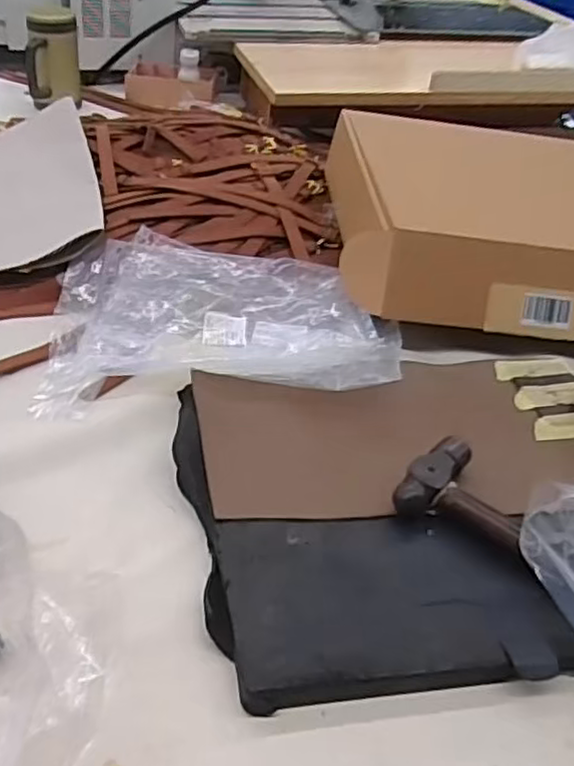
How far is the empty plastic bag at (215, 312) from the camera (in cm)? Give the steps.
Edge pixels: (44, 375), (401, 339)
Physical size ≈ 33.5 cm
Apparent size = √((401 − 44)² + (375 − 339)²) = 359 px
Focal length ≈ 680 px
Distance from the camera = focal length × physical size ÷ apparent size = 680 × 33.5 ÷ 359 = 63.5 cm
